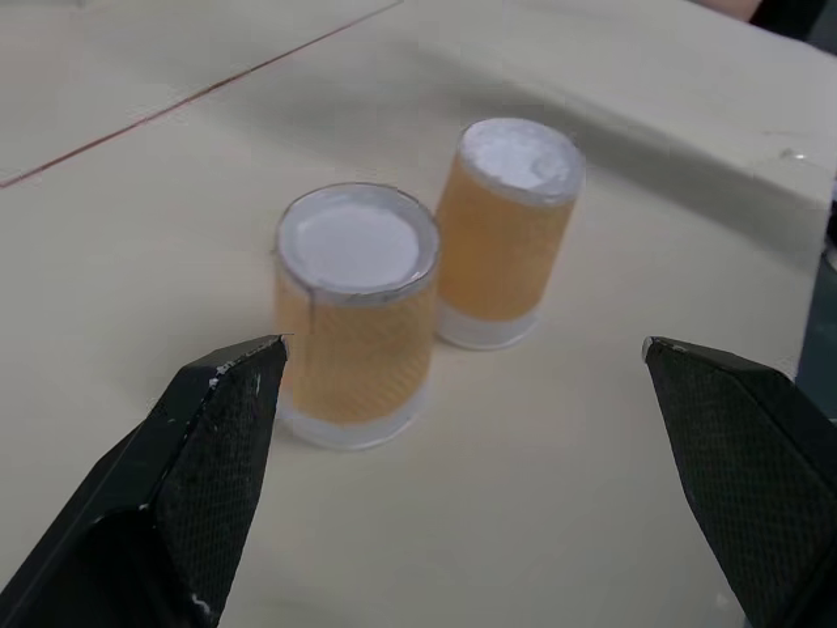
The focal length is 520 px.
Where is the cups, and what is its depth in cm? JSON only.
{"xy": [355, 315], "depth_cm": 16.2}
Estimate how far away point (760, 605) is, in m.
0.067
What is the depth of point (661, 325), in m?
0.271
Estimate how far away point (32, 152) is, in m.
0.278
